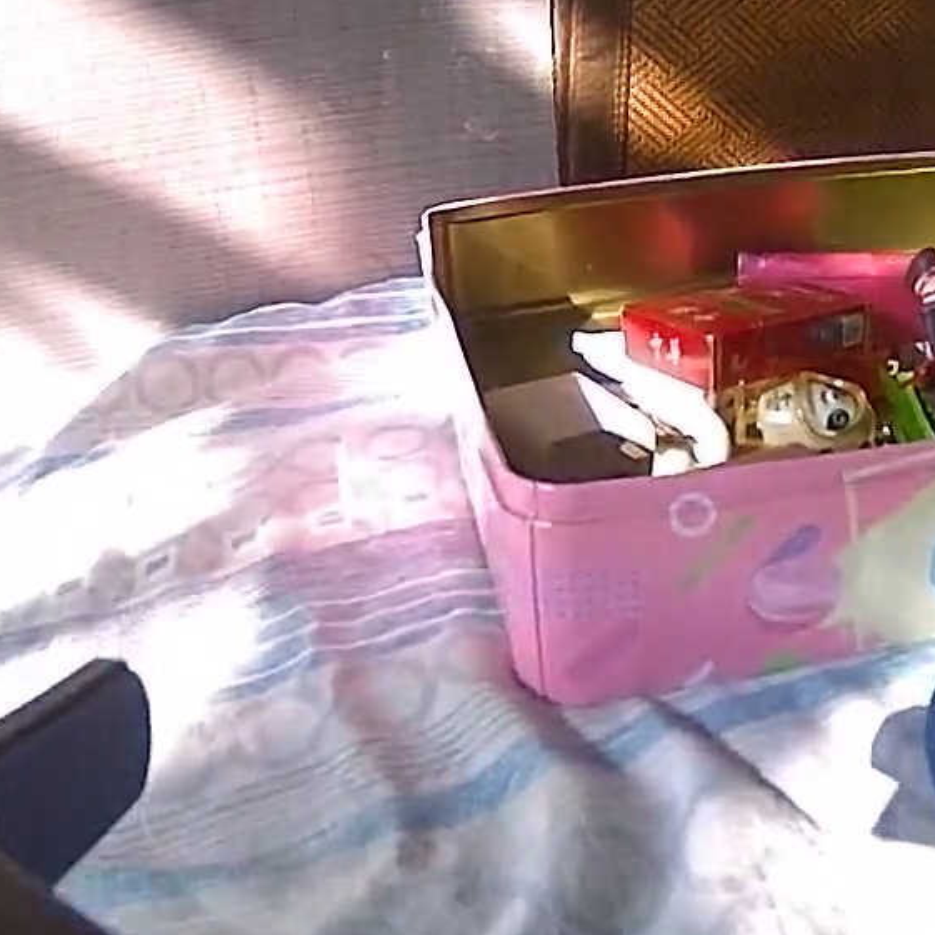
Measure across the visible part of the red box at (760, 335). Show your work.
Real span: about 9.8 cm
Endpoints: (628, 349), (870, 324)
Span in the image = sqrt((870 - 628)^2 + (349 - 324)^2) = 243 px
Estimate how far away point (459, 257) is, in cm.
60.2
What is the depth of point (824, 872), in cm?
27.9
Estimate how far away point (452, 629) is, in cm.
38.2
